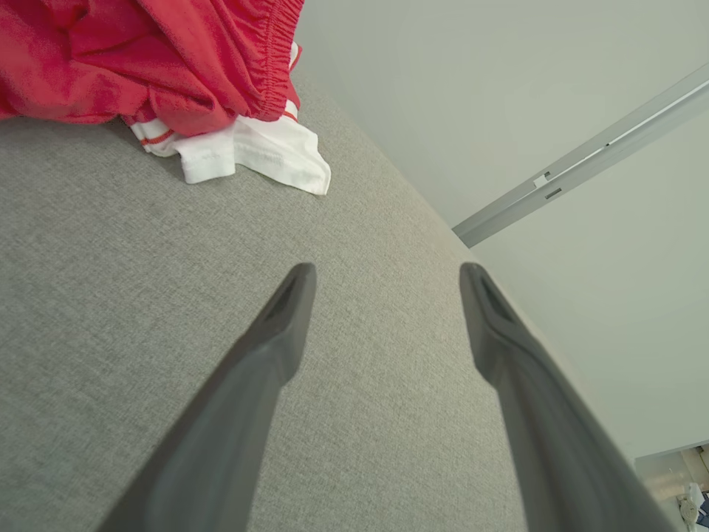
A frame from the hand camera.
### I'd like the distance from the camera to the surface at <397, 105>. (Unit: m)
about 0.714 m

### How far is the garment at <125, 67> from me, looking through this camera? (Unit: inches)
about 6.8 in

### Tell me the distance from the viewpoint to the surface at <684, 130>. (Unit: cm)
about 62.6 cm

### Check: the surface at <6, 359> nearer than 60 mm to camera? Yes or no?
no

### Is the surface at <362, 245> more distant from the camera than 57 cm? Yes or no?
no

